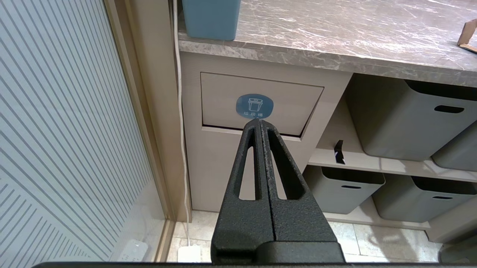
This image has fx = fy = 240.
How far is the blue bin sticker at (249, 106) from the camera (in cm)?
67.5
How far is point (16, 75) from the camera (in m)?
0.255
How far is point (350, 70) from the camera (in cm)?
52.7
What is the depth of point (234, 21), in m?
0.455
